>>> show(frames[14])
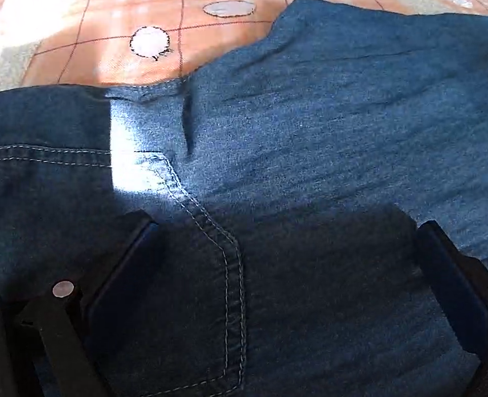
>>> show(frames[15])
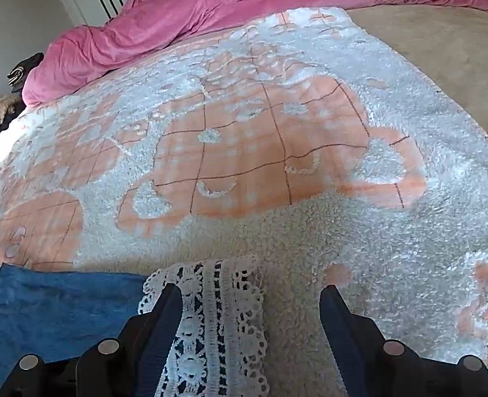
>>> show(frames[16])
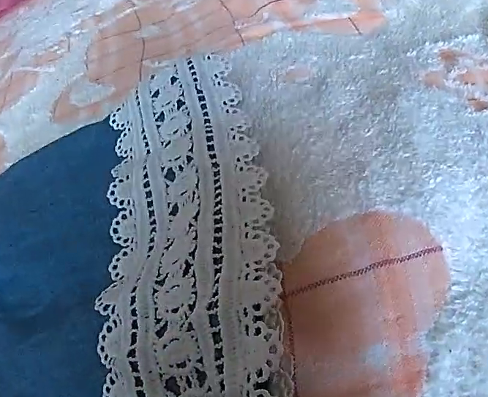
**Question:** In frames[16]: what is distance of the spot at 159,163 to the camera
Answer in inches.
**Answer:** 7.9in

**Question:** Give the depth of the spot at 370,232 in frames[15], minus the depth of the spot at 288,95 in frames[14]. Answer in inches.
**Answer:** 1.1in

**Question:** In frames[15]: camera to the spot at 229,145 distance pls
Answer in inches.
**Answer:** 10.0in

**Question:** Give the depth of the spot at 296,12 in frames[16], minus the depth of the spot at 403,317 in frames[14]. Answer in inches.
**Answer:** 8.2in

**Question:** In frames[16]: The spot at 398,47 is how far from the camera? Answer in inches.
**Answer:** 9.5in

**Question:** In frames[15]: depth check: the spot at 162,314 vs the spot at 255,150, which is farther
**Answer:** The spot at 255,150

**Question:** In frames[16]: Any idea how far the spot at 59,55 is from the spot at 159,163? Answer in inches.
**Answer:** 11.2in

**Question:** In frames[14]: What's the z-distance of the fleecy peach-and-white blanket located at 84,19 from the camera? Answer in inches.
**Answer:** 6.8in

